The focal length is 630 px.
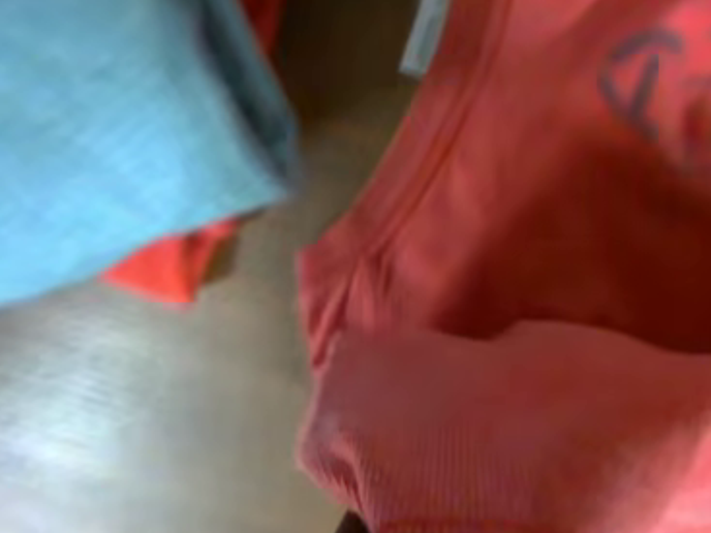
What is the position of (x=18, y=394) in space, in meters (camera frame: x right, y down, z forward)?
(-0.171, 0.066, 0.335)

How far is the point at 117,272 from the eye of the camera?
0.282m

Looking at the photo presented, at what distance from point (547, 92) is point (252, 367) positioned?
17.8 centimetres

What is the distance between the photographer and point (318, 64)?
10.16 inches

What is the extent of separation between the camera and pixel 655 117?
0.748 feet

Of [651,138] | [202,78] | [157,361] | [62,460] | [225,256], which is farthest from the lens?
[62,460]

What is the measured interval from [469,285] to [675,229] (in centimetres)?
8.3

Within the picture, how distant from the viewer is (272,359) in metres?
0.297

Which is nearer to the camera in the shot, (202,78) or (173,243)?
(202,78)

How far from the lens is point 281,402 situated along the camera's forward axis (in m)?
0.302

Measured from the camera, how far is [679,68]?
8.70 inches

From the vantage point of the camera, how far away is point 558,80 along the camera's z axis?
23.0 centimetres

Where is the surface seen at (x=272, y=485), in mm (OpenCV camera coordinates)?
(-41, 109, 316)

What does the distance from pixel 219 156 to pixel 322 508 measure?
201mm

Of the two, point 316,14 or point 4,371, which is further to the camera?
point 4,371

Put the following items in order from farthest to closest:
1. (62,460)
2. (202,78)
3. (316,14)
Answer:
1. (62,460)
2. (316,14)
3. (202,78)

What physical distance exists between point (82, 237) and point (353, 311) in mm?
107

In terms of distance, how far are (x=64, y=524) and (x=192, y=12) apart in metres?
0.295

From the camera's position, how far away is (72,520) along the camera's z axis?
349 millimetres

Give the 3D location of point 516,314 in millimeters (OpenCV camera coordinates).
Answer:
(65, 20, 250)

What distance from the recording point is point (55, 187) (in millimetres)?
190

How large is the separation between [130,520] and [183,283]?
0.150m

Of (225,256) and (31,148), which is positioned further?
(225,256)
